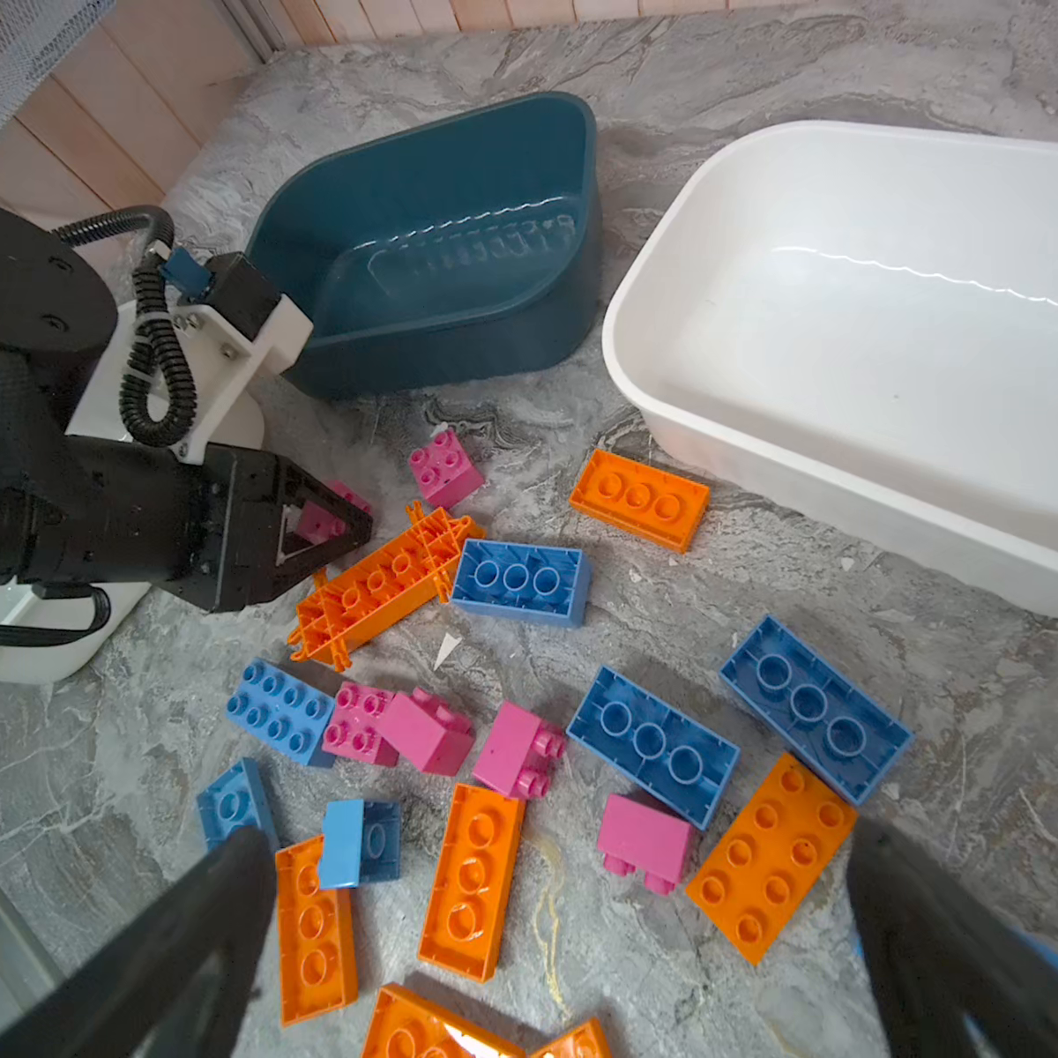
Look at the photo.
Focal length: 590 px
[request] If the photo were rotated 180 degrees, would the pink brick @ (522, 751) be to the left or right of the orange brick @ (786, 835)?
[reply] right
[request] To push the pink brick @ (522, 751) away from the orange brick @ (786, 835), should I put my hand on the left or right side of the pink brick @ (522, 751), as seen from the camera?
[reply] right
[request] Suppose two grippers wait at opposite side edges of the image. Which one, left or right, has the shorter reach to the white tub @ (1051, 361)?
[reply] right
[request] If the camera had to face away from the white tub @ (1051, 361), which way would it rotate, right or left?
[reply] left
